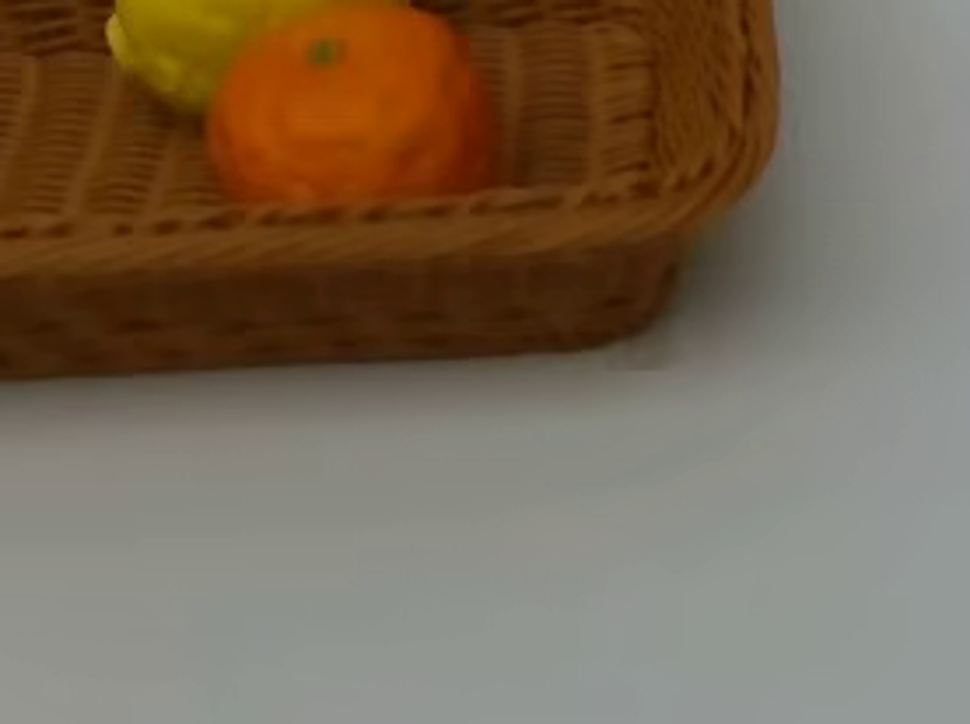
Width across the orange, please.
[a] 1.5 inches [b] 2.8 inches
b

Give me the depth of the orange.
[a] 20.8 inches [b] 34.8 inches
a

